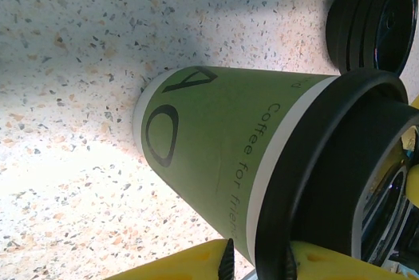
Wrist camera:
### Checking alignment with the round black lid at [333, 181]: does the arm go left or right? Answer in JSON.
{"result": "right"}

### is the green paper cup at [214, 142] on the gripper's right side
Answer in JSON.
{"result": false}

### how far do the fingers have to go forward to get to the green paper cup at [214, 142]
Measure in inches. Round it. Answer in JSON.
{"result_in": 1}

